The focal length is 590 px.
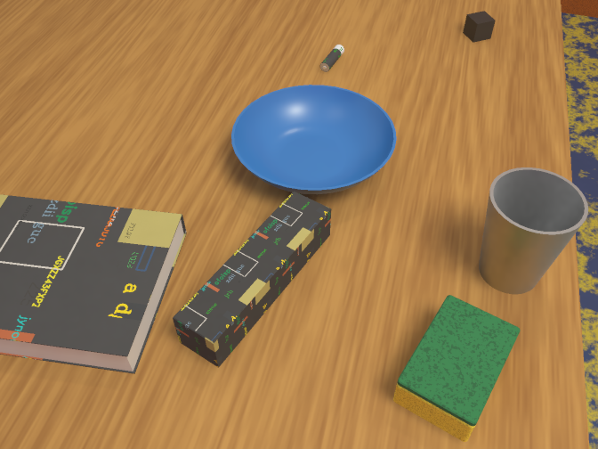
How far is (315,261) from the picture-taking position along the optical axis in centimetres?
57.8

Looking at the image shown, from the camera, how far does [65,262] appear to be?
0.54m

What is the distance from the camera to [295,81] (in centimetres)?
78.3

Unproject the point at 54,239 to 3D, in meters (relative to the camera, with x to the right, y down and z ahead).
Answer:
(-0.234, 0.014, 0.560)

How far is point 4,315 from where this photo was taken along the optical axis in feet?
1.65

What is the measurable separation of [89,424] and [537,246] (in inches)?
15.32

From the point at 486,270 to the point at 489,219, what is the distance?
0.206 feet

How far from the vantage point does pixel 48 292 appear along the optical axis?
1.699 feet

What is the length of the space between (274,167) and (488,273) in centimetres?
25.7

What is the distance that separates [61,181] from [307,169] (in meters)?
0.28

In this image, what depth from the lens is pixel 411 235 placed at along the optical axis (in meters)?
0.60

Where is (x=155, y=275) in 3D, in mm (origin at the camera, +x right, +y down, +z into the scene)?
(-130, 46, 530)

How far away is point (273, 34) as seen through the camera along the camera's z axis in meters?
0.86

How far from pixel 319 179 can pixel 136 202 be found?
0.656ft

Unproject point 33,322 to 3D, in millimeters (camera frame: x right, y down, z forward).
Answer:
(-226, 84, 497)

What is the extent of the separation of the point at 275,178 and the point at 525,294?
0.28 meters

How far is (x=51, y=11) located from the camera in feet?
3.01

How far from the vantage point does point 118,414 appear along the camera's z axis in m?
0.47
